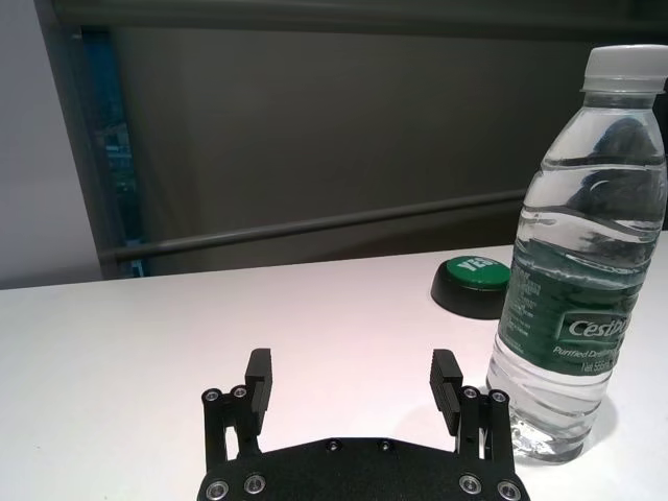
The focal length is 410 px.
how far between the surface at (520, 448) and the surface at (94, 309)
Report lengths in centimeters. No need to be exact.
40
Which is the closer of the two, the surface at (651, 175) or the surface at (366, 377)?
surface at (651, 175)
the surface at (94, 309) further from lens than the surface at (520, 448)
Reply YES or NO.
YES.
In terms of depth, which comes first from the camera: the surface at (548, 377) or the surface at (247, 337)?
surface at (548, 377)
Estimate depth: the surface at (57, 320). Report lengths in centimeters. No need to be exact.
40
